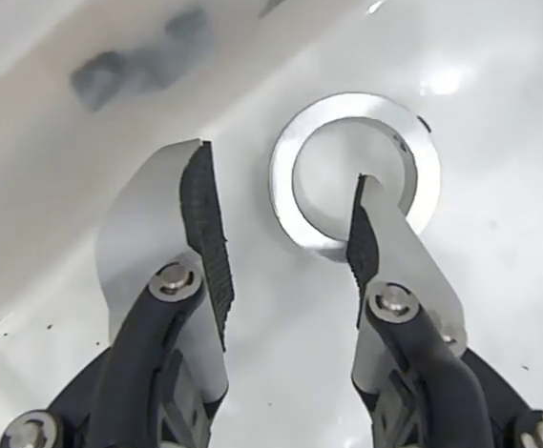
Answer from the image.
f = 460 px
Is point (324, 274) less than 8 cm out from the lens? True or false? False
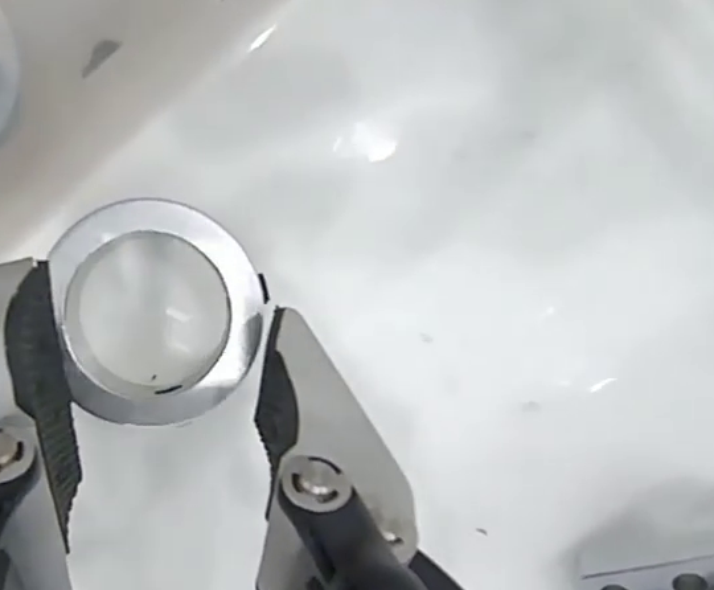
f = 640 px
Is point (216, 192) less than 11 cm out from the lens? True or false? False
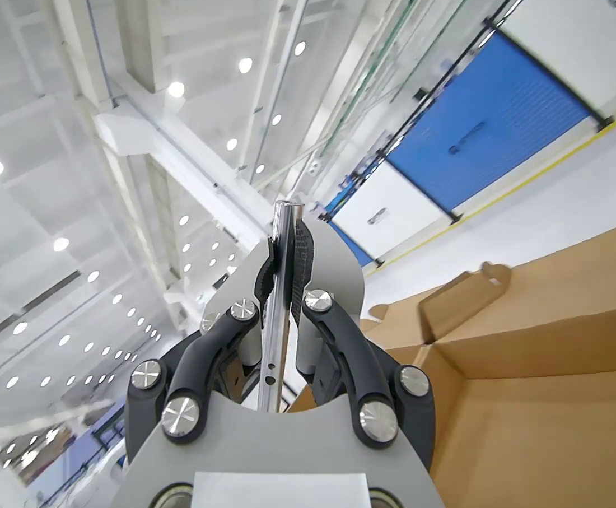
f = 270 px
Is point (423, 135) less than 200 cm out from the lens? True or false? False
